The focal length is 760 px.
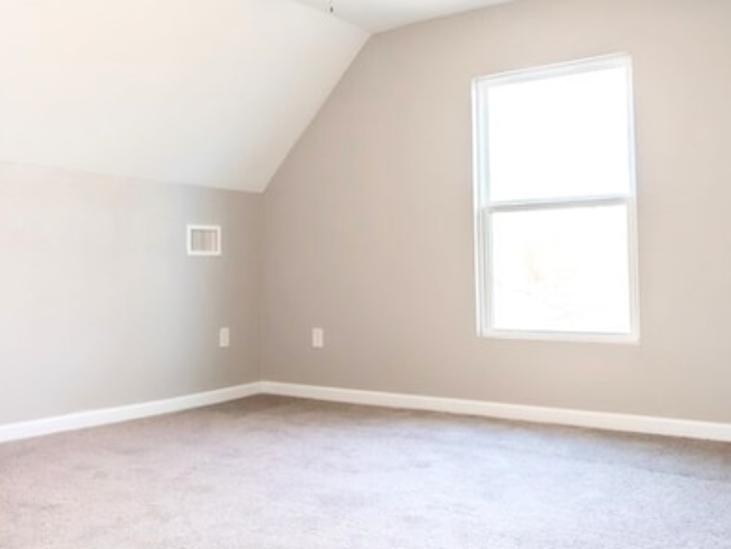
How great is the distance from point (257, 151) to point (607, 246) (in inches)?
90.7

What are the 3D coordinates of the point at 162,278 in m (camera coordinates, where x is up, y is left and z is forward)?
(-0.02, 1.27, 4.69)

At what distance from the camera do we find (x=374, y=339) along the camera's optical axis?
4.98 meters

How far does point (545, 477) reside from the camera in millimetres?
3263

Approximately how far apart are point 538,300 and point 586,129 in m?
1.00

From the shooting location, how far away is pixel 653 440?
3918mm

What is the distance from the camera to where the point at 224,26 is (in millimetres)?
4084

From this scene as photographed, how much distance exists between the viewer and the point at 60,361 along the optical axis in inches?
161

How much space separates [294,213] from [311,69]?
1.01 m

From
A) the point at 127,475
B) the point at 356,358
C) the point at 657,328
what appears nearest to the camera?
the point at 127,475

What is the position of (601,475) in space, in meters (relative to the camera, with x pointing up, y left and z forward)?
(-0.83, -0.97, 3.29)

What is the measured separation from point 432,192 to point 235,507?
2.54m

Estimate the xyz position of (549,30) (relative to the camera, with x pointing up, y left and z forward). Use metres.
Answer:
(1.38, -1.03, 4.34)

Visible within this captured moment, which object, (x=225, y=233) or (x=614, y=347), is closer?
(x=614, y=347)

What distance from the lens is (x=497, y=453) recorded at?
3654 millimetres

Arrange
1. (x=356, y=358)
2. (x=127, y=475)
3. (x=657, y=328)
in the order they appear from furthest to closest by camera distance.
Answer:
(x=356, y=358)
(x=657, y=328)
(x=127, y=475)

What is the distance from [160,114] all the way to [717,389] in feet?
10.7

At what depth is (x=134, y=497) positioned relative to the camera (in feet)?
9.44

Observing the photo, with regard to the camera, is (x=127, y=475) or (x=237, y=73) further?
(x=237, y=73)

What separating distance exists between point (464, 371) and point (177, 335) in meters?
1.79

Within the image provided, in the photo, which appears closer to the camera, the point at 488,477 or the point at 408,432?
the point at 488,477

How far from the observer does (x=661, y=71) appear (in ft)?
13.2

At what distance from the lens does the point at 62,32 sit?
3467 millimetres
